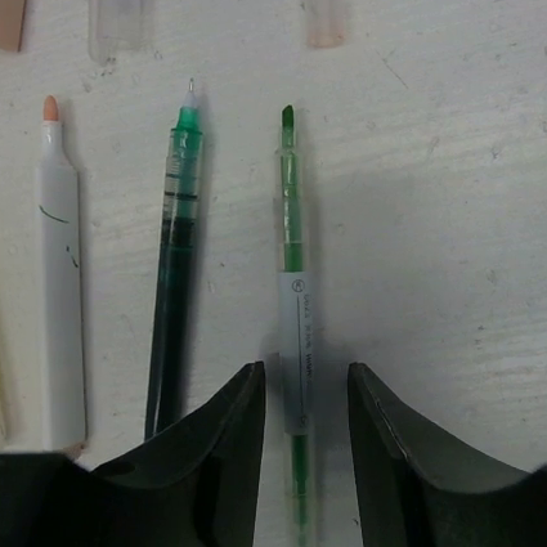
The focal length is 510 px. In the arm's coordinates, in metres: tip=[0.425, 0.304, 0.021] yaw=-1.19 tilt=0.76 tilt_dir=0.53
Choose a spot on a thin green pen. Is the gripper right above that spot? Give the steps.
Thin green pen: pixel (295, 288)
Spot straight below the gripper: (305, 358)
Offset right in the picture ≈ -0.003 m
Offset up in the picture ≈ 0.020 m
Picture right, in the arm's axes = (cos(yaw), sin(yaw)) = (cos(-1.19), sin(-1.19)) = (0.372, -0.928)
Picture up, in the arm's axes = (-sin(yaw), cos(yaw)) = (0.928, 0.372)
Move = offset right * picture right + offset up * picture up = -0.003 * (0.372, -0.928) + 0.020 * (0.928, 0.372) = (0.017, 0.010) m
Target = tip + move = (0.425, 0.304) + (0.017, 0.010) = (0.442, 0.314) m
Distance to move = sqrt(0.017^2 + 0.010^2) = 0.01972 m
Lined up (within 0.02 m)? 0.01972 < 0.02, so yes
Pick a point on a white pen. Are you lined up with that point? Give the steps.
White pen: pixel (58, 185)
Spot straight below the gripper: (305, 358)
Offset right in the picture ≈ -0.071 m
Offset up in the picture ≈ 0.051 m
Picture right, in the arm's axes = (cos(yaw), sin(yaw)) = (cos(-1.19), sin(-1.19)) = (0.372, -0.928)
Picture up, in the arm's axes = (-sin(yaw), cos(yaw)) = (0.928, 0.372)
Move = offset right * picture right + offset up * picture up = -0.071 * (0.372, -0.928) + 0.051 * (0.928, 0.372) = (0.021, 0.085) m
Target = tip + move = (0.425, 0.304) + (0.021, 0.085) = (0.446, 0.389) m
Distance to move = sqrt(0.021^2 + 0.085^2) = 0.088 m
Lined up (within 0.02 m)? 0.088 >= 0.02, so no
